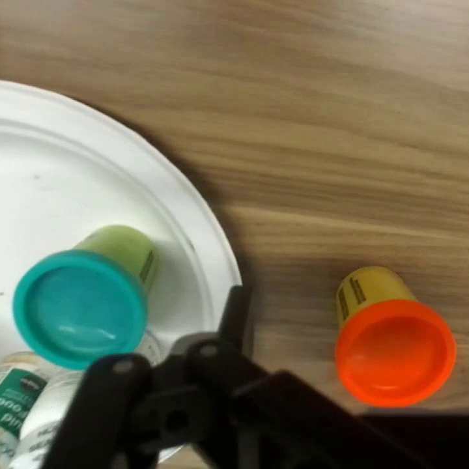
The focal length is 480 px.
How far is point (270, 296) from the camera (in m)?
0.253
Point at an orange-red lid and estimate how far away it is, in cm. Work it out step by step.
Location: (396, 342)
Opposite edges: (335, 353), (455, 353)
Span in pixels = 455 - 335 = 120 px
Real span ≈ 5.2 cm
Depth = focal length * real span / span in pixels = 480 * 5.2 / 120 = 20.8 cm
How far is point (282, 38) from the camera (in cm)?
20.7
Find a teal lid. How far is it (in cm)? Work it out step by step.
Location: (80, 298)
Opposite edges: (18, 329), (141, 286)
Span in pixels = sqrt((141 - 18)^2 + (329 - 286)^2) = 130 px
Real span ≈ 5.2 cm
Depth = focal length * real span / span in pixels = 480 * 5.2 / 130 = 19.2 cm
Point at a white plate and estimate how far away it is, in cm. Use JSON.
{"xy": [11, 170], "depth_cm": 22.0}
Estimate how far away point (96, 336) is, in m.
0.197
